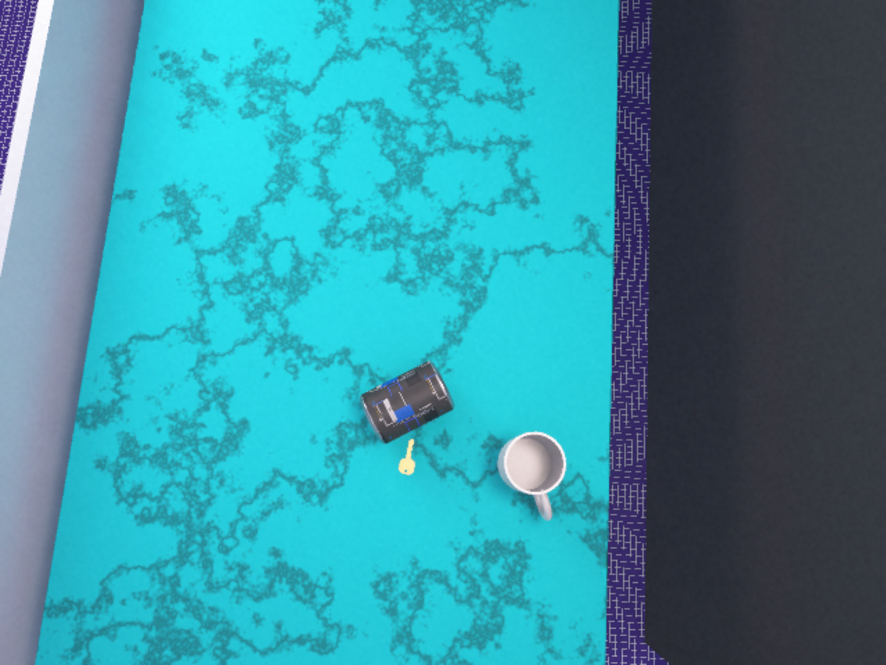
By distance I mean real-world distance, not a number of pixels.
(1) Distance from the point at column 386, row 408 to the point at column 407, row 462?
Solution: 101 mm
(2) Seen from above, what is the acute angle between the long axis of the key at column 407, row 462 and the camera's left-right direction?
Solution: 79 deg
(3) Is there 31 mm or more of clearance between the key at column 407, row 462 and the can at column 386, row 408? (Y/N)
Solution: N
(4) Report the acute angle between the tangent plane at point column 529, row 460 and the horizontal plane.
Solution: 0 deg
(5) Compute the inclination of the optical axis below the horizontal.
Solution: 79 deg
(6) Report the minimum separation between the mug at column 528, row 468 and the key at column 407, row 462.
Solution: 114 mm
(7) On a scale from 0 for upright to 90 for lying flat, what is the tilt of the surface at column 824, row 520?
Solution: 0 deg
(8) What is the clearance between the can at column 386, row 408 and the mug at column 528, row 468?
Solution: 84 mm
